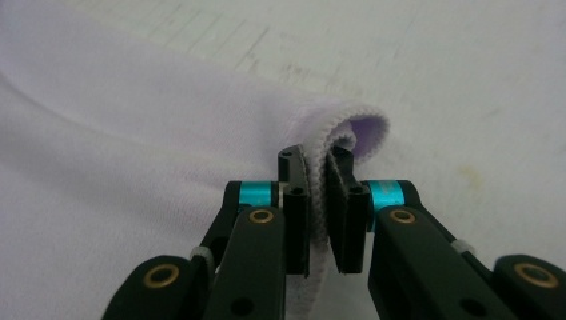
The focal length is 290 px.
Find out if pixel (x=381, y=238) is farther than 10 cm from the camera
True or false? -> false
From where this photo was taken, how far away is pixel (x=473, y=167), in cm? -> Roughly 11.2 cm from the viewpoint.
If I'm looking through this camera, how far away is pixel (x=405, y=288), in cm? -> Pixel (x=405, y=288) sits about 5.6 cm away.
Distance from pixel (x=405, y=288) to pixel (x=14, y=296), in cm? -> Best guess: 15.4 cm.
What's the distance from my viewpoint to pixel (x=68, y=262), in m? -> Somewhere near 0.110 m.
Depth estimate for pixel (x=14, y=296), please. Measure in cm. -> Roughly 12.1 cm from the viewpoint.
